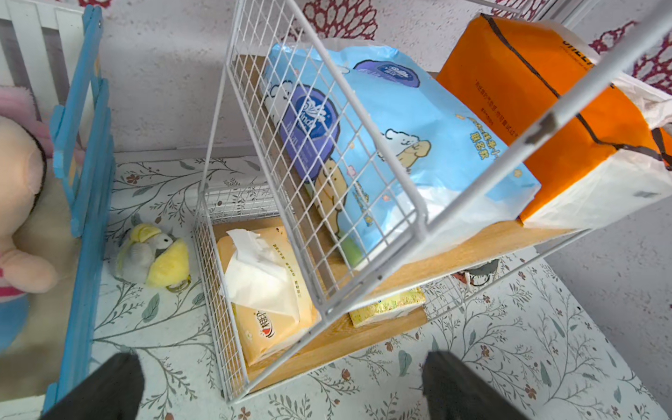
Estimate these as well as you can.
**Question:** Tell me how much more distant the point at column 136, row 57 is than the point at column 73, row 316.
a) 13.4 cm b) 29.2 cm c) 6.1 cm
**Answer:** a

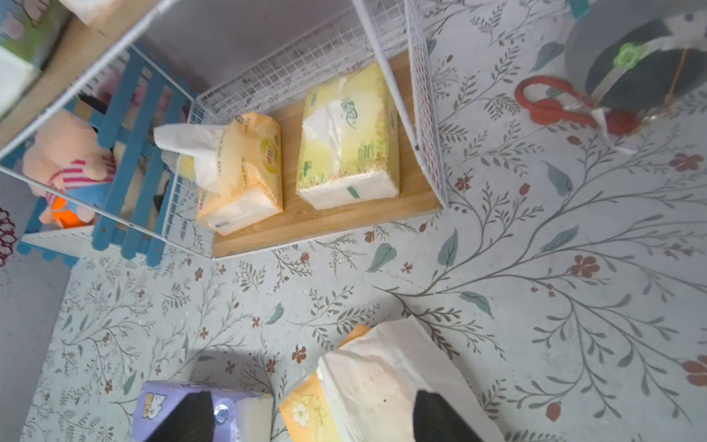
**Question:** Tell me how much more distant the point at column 431, row 41 is than the point at column 698, row 14.
a) 4.8 cm b) 33.5 cm c) 9.2 cm d) 17.5 cm
**Answer:** d

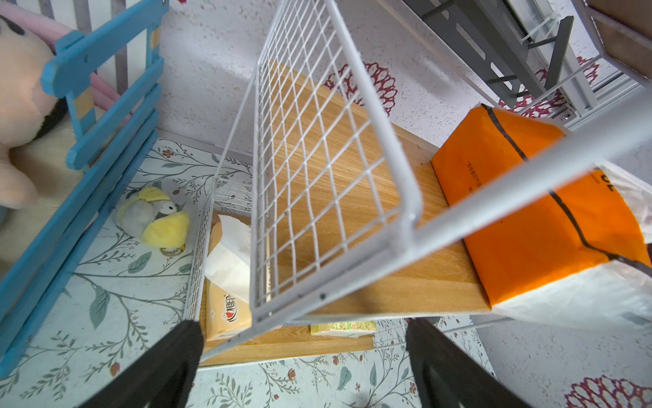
**Question:** Tell me how much more distant the point at column 214, row 64 is than the point at column 358, row 294.
a) 38.3 cm b) 24.0 cm
**Answer:** b

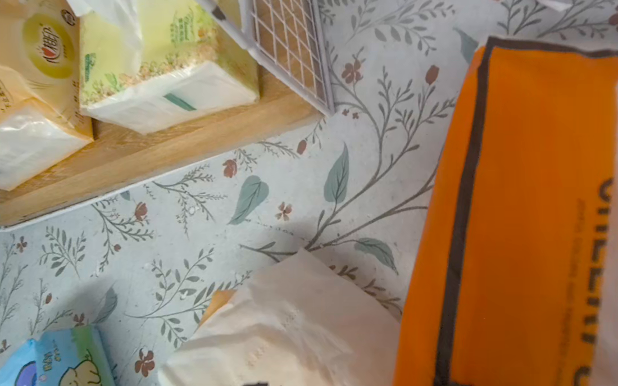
**Question:** Tell me how much more distant the point at column 241, row 261 is than the point at column 291, row 358.
a) 3.8 cm b) 8.2 cm
**Answer:** b

